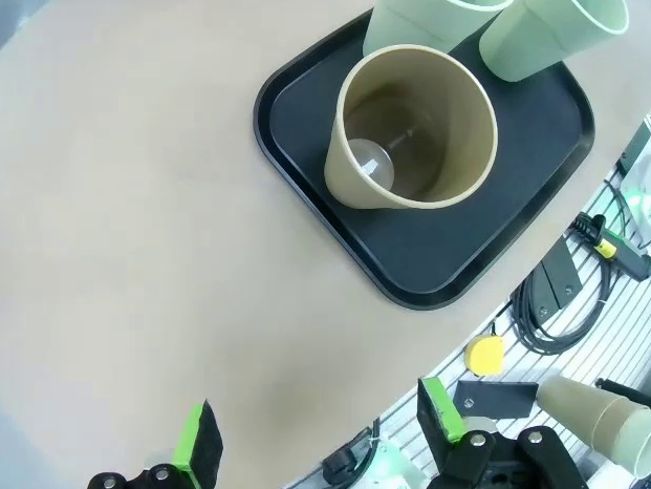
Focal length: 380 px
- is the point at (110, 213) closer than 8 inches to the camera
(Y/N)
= N
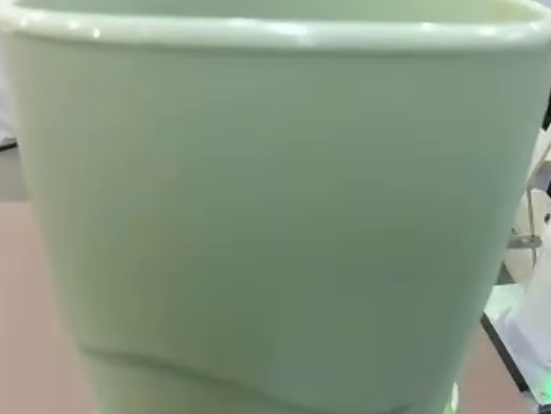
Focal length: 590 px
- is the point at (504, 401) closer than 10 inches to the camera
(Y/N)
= N
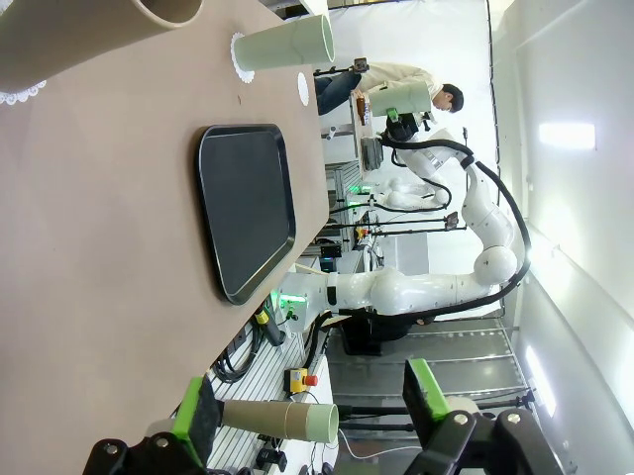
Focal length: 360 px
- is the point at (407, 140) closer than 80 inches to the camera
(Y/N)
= Y
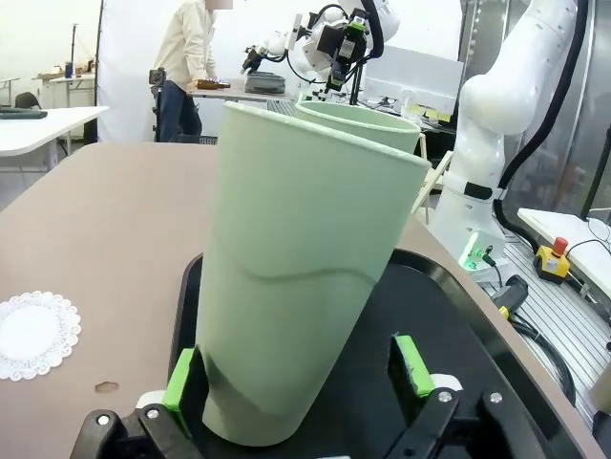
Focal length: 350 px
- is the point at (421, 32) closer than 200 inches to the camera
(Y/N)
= Y
